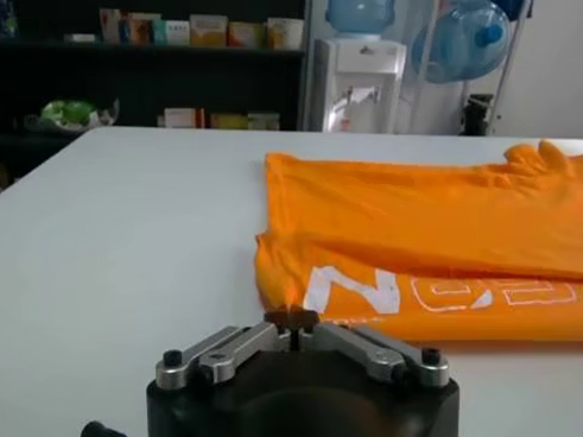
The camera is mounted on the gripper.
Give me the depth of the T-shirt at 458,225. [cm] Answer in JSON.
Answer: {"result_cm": 38.4}
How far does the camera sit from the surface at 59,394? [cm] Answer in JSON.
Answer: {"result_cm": 18.9}
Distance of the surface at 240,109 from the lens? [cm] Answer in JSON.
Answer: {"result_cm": 181.9}
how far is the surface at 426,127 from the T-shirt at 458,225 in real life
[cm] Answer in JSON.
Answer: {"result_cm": 171.0}
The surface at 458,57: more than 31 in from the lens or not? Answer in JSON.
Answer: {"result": true}
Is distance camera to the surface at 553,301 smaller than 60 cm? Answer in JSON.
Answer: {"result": true}
